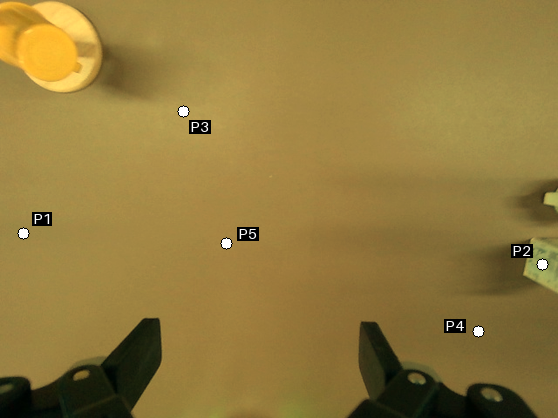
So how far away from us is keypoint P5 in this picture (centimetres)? 60 centimeters
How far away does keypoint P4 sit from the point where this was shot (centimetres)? 64 centimeters
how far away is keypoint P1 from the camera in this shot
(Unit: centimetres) 60 centimeters
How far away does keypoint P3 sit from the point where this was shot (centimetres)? 56 centimeters
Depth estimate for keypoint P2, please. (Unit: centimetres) 57 centimeters
